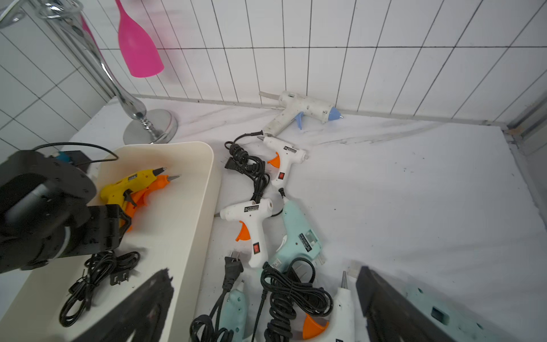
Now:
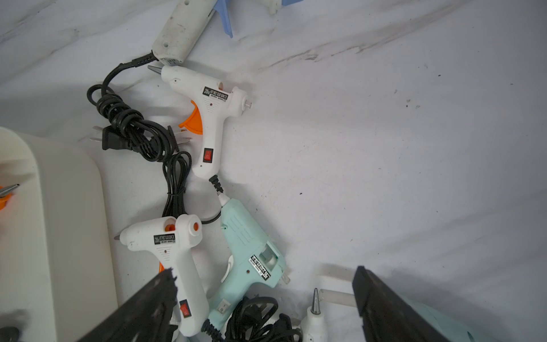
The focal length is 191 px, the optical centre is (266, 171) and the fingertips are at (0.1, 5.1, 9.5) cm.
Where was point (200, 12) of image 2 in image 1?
[288, 118]
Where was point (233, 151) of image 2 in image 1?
[294, 180]
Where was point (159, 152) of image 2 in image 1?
[256, 170]
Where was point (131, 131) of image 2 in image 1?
[243, 160]
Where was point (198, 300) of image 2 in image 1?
[264, 248]
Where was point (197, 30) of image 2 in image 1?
[285, 125]
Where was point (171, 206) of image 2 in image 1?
[254, 198]
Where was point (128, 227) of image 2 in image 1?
[227, 206]
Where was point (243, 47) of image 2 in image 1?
[306, 135]
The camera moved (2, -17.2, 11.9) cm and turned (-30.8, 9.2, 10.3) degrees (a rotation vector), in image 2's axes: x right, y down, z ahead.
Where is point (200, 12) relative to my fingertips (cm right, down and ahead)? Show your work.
Same point in image 1: (288, 118)
Lens distortion: small
Without the rotation = (288, 118) rotated by (30.8, -9.2, -10.3) degrees = (233, -30)
Shift in y = -30 - 12 = -42 px
Pixels from centre = -30 - 171 = -201 px
Depth = (focal length × move down - pixels from centre × move ahead) / shift = (191 × (-17.2) - (-201) × 11.9) / (-42) = (-3285.2 - (-2391.9)) / (-42) = -893.3 / (-42) = 21.3 cm
Right of the camera ≈ -7.3 cm
Down from the camera ≈ -16.5 cm
Offset = (right, down, depth) - fingertips = (-7.3, -16.5, 21.3) - (0.1, 5.1, 9.5) = (-7.4, -21.6, 11.8) cm
Between the fingers? no
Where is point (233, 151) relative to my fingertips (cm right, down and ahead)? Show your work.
Same point in image 1: (294, 180)
Lens distortion: small
Without the rotation = (294, 180) rotated by (30.8, -9.2, -10.3) degrees = (255, 67)
Shift in y = 67 - 151 = -84 px
Pixels from centre = 67 - 171 = -104 px
Depth = (focal length × move down - pixels from centre × move ahead) / shift = (191 × (-17.2) - (-104) × 11.9) / (-84) = (-3285.2 - (-1237.6)) / (-84) = -2047.6 / (-84) = 24.4 cm
Right of the camera ≈ -4.2 cm
Down from the camera ≈ -2.4 cm
Offset = (right, down, depth) - fingertips = (-4.2, -2.4, 24.4) - (0.1, 5.1, 9.5) = (-4.3, -7.5, 14.9) cm
Between the fingers? no
